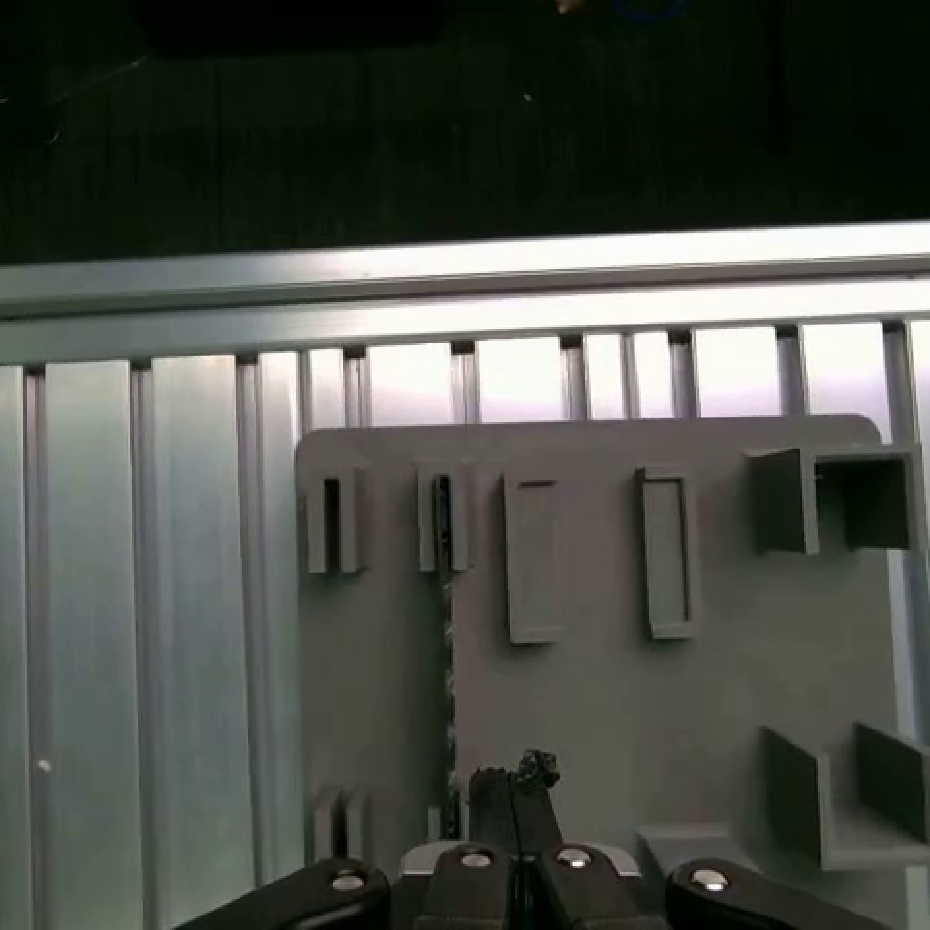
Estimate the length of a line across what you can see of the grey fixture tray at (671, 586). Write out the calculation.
Physical span ≈ 20.4 cm
Opposite edges: (305, 684), (892, 667)
Apparent span = √((892 - 305)² + (684 - 667)²) = 587 px
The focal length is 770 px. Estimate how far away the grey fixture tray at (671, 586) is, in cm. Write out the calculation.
Depth = focal length × physical span / apparent span = 770 × 20.4 / 587 = 26.8 cm
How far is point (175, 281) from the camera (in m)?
0.278
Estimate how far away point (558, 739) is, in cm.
26.4
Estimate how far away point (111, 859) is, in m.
0.269
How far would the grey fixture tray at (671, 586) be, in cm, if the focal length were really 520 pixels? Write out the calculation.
Depth = focal length × physical span / apparent span = 520 × 20.4 / 587 = 18.1 cm
